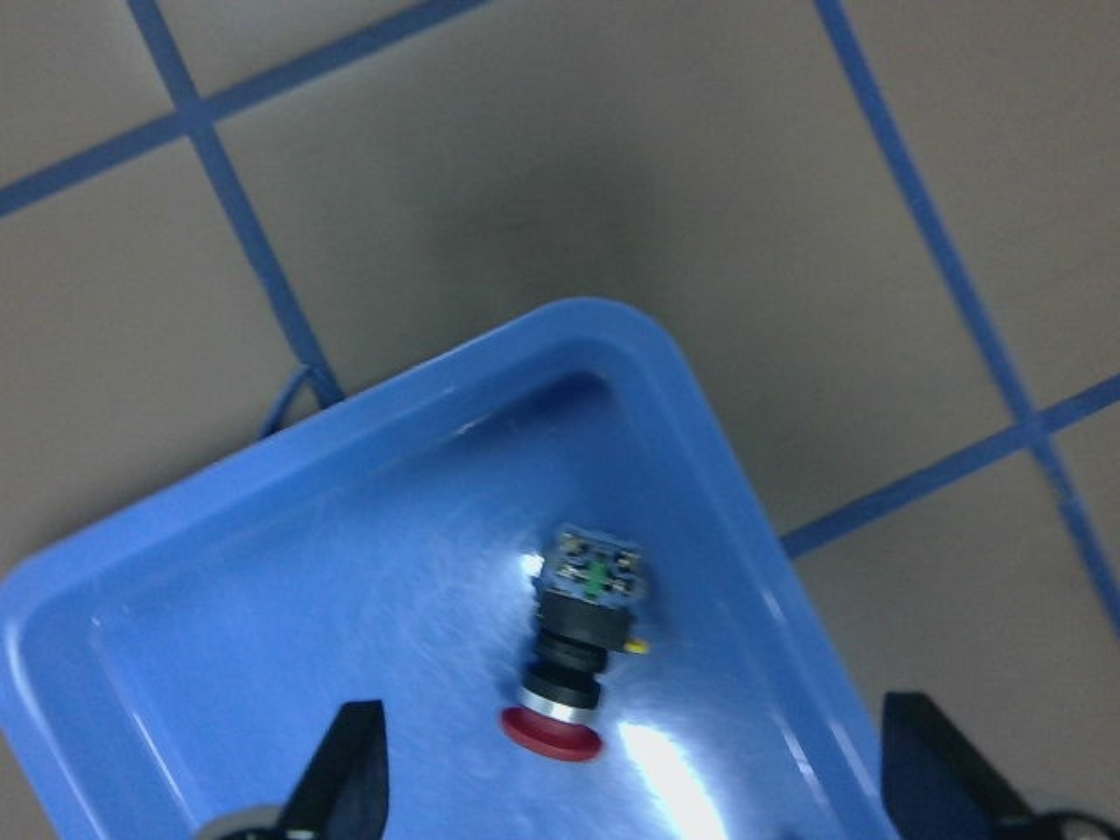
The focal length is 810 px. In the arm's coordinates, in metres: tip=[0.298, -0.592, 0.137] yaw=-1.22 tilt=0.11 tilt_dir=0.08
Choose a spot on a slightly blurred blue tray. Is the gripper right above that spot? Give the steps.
Slightly blurred blue tray: at (315, 594)
Spot straight below the gripper: (590, 586)
Gap right in the picture ≈ -0.098 m
Gap up in the picture ≈ -0.003 m
Picture right, in the arm's axes = (cos(yaw), sin(yaw)) = (cos(-1.22), sin(-1.22)) = (0.344, -0.939)
Picture up, in the arm's axes = (-sin(yaw), cos(yaw)) = (0.939, 0.344)
Move = gap right × picture right + gap up × picture up = -0.098 × (0.344, -0.939) + (-0.003) × (0.939, 0.344) = (-0.037, 0.091) m
New position = tip + move = (0.298, -0.592) + (-0.037, 0.091) = (0.261, -0.501) m
Distance to move = √((-0.037)² + 0.091²) = 0.098 m
Lined up (within 0.02 m)? 0.098 ≥ 0.02, so no
